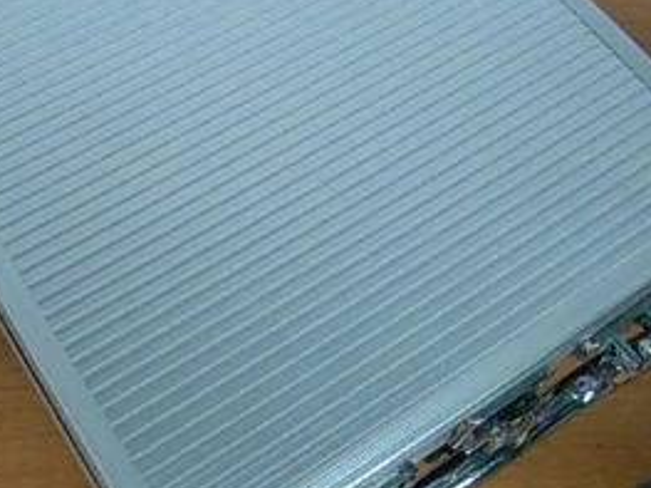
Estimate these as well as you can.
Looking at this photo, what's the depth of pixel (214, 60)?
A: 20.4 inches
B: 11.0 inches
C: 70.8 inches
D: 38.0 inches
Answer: B: 11.0 inches
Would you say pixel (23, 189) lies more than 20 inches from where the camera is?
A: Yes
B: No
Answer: B: No
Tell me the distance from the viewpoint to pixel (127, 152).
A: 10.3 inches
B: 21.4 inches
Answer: A: 10.3 inches
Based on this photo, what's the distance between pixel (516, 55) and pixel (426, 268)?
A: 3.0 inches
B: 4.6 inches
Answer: A: 3.0 inches
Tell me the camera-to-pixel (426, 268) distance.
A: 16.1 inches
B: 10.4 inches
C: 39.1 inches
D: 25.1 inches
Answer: B: 10.4 inches
